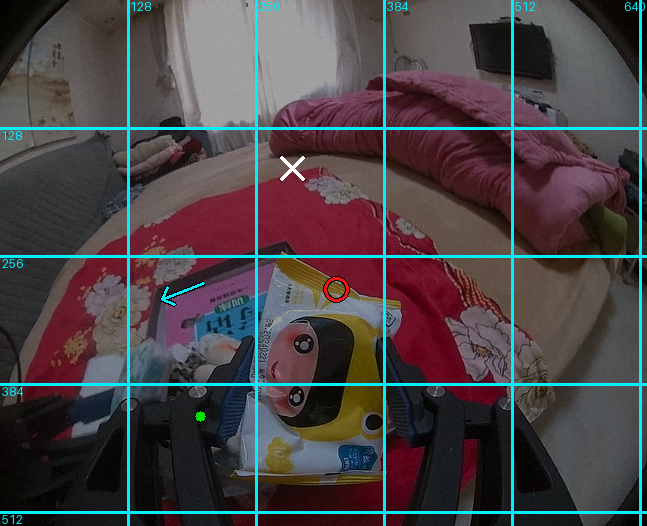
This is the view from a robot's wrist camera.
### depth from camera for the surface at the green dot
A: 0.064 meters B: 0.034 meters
A: 0.064 meters

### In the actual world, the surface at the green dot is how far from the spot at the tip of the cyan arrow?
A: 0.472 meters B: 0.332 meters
B: 0.332 meters

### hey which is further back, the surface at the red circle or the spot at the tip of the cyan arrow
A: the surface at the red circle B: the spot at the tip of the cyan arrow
B: the spot at the tip of the cyan arrow

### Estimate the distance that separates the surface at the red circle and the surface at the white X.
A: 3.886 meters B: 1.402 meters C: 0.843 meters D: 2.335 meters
C: 0.843 meters

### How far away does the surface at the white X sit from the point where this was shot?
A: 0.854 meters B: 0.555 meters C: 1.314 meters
A: 0.854 meters

